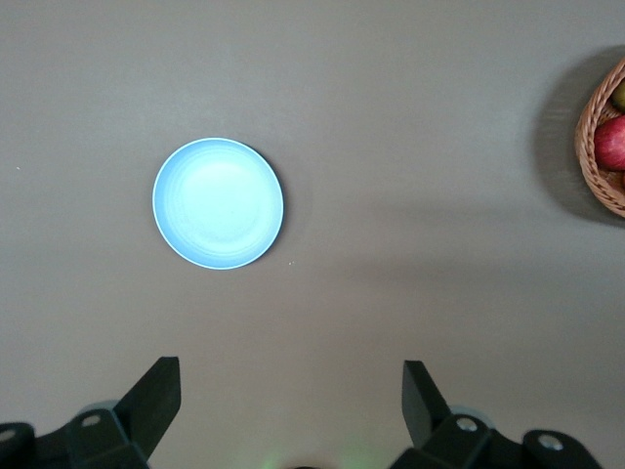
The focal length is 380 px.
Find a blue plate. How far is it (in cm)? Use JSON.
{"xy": [218, 204], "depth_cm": 58.7}
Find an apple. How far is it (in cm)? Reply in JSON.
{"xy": [610, 132], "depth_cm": 49.3}
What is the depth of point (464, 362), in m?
0.634
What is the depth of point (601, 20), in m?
0.526
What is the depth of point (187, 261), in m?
0.614
